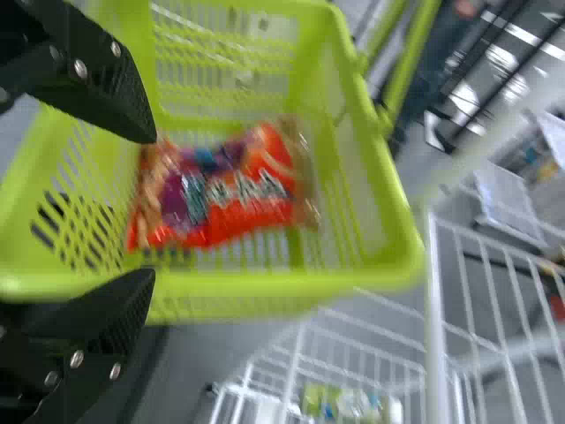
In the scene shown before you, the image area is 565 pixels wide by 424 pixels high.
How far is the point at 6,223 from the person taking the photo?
7.27 inches

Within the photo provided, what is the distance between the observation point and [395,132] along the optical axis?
210.4 cm

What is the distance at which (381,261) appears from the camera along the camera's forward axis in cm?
26.1

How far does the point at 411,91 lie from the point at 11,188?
6.586 feet

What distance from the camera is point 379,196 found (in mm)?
266

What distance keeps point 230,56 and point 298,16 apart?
0.091 metres

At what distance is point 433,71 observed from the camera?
1.776 metres

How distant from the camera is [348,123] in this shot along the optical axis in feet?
1.034

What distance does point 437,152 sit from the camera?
2.199 metres

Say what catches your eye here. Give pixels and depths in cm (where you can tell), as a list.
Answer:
- basket [353, 278]: 21.9 cm
- bag [238, 190]

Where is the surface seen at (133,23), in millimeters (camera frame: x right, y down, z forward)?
(-151, -185, 341)

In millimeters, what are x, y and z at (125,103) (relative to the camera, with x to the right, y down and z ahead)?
(-65, -43, 139)

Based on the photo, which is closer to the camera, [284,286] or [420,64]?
[284,286]

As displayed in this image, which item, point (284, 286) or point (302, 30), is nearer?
point (284, 286)

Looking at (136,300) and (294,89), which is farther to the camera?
(294,89)

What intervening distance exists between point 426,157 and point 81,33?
221.3 centimetres

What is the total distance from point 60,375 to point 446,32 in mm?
1907

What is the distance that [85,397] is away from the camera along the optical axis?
4.42 inches
